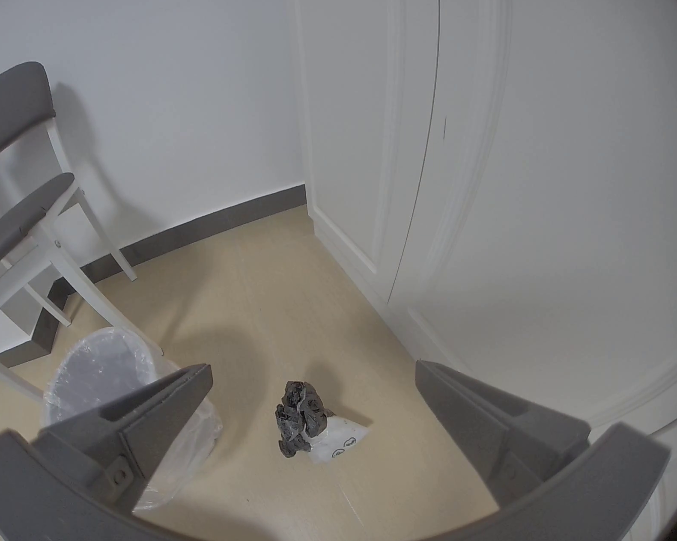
Query: How far away from the viewer does the point at (x=471, y=244) sit? (in cm) Format: JSON
Result: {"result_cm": 24}
Query: How far away does the point at (x=190, y=218) sit from the point where this was shot? (in cm) Format: JSON
Result: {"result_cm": 69}
Query: From this vantage point, how far off is the point at (x=218, y=283)? (in cm) Format: JSON
Result: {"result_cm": 61}
Query: whether the point at (x=340, y=369) is farther from the viewer than the point at (x=132, y=227)
Format: JSON
Result: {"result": false}
